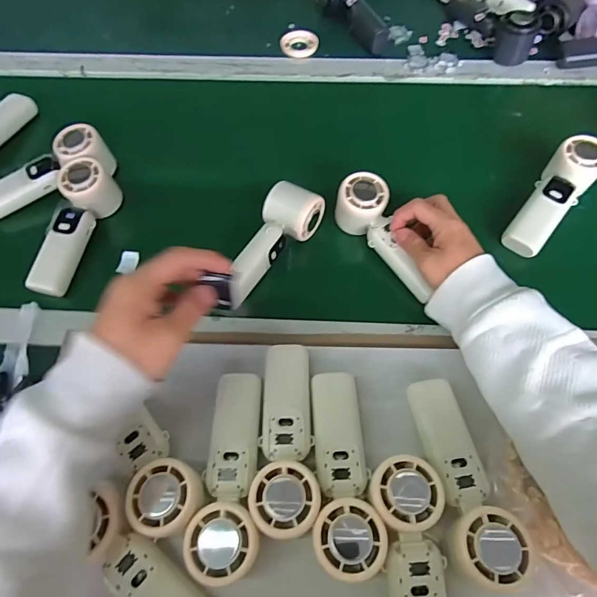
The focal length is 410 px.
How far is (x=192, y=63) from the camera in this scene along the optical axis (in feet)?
2.14

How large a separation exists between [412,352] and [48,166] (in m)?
0.49

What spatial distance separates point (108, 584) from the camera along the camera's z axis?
1.050 feet

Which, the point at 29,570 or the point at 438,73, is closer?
the point at 29,570

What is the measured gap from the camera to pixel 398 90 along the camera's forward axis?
2.444ft

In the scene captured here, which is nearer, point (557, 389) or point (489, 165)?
point (557, 389)

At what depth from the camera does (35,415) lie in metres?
0.26

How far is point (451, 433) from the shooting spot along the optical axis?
366mm

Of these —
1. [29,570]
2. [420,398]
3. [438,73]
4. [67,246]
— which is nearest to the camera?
[29,570]

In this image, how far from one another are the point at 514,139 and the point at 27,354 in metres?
0.77

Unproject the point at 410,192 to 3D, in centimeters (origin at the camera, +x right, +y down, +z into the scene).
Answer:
(22.3, -21.1, 82.8)

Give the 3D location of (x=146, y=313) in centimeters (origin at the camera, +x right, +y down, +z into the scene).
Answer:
(-10.8, 1.1, 29.5)

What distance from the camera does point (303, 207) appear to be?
46.6 cm

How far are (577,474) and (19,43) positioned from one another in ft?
3.16

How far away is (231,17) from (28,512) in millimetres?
758

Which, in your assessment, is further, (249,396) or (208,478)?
(249,396)

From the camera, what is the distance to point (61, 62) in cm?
66.0

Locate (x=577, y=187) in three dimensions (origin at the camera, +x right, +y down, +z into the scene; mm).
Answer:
(329, -131, 491)

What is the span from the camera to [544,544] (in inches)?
13.48

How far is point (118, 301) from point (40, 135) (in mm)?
467

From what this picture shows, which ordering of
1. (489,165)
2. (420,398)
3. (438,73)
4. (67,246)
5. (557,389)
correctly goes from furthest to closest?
1. (489,165)
2. (438,73)
3. (67,246)
4. (420,398)
5. (557,389)

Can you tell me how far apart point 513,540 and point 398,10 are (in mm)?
786

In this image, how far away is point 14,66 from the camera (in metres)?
0.66
